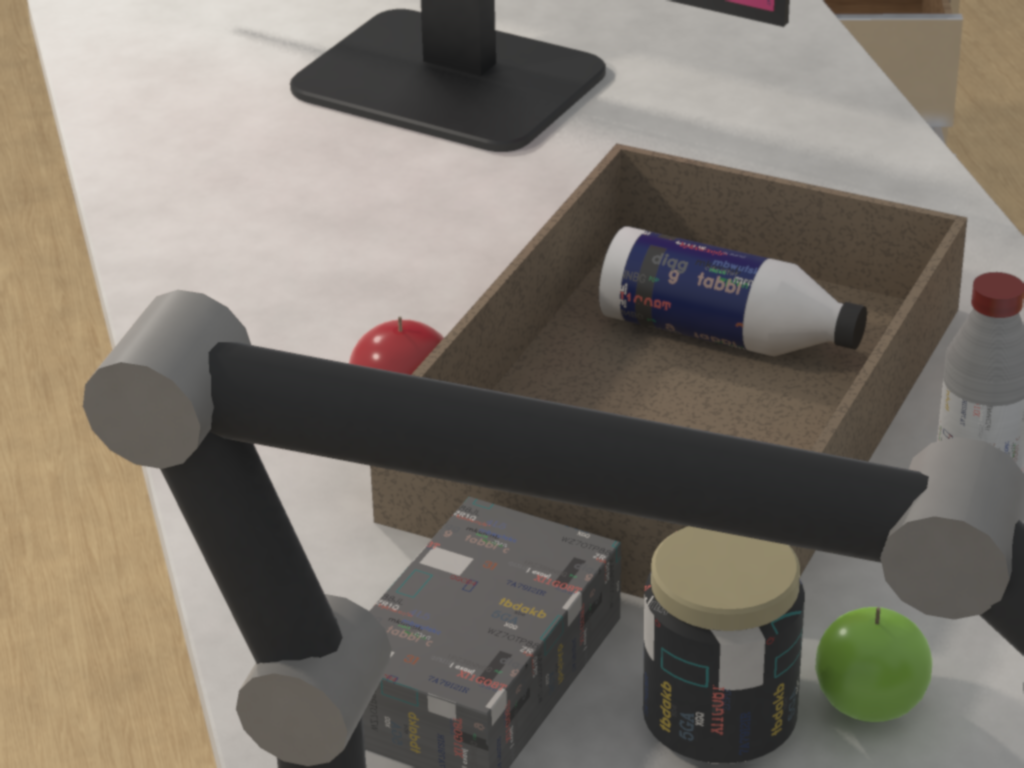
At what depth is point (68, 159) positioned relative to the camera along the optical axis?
1946mm

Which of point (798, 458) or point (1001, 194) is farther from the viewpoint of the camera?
point (1001, 194)

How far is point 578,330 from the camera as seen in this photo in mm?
1725

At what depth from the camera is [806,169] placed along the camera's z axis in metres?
1.909

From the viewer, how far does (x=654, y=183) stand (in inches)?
70.50

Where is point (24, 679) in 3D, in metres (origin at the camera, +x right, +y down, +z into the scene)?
(-0.523, 0.317, 2.682)

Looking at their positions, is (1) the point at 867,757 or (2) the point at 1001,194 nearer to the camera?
(1) the point at 867,757

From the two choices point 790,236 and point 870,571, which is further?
point 790,236

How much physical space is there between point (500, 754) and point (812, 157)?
72.2 centimetres

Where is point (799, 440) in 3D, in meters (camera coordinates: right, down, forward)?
(0.186, 0.036, 1.614)

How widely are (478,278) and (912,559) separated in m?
0.712

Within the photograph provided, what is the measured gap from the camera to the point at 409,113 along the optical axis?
77.68 inches

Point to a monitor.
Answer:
(467, 72)

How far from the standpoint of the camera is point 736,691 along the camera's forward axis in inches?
52.55

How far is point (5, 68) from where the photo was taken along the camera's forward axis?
3.856 meters

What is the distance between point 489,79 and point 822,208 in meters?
0.384

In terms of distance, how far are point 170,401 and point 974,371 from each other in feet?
1.809

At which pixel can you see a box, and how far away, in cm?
(488,636), 137.5 cm

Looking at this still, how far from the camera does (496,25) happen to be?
212.0cm
